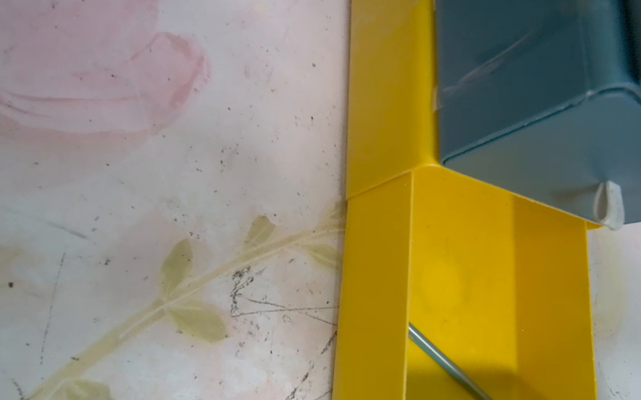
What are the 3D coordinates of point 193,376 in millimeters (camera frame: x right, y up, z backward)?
(-59, -78, -164)

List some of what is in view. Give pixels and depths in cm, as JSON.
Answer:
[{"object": "teal cabinet", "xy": [606, 62], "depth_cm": 11.2}]

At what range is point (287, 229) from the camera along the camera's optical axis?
207 mm

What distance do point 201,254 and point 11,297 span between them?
72mm

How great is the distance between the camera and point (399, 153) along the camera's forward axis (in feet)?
0.61

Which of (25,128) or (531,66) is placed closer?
(531,66)

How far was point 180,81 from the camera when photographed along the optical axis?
7.69 inches

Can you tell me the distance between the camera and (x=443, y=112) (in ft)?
0.56

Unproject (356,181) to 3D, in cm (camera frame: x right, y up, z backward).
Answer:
(2.2, 1.0, -21.7)

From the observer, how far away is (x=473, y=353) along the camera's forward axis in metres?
0.26

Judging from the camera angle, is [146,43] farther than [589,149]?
Yes

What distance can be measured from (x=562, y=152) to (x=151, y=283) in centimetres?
18.8

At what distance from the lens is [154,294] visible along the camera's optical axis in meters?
0.17

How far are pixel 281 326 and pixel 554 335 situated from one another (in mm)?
217

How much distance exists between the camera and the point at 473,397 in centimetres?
24.9

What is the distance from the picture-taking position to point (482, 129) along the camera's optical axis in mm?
148

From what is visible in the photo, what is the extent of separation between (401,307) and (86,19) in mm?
193

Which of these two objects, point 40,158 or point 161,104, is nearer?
point 40,158
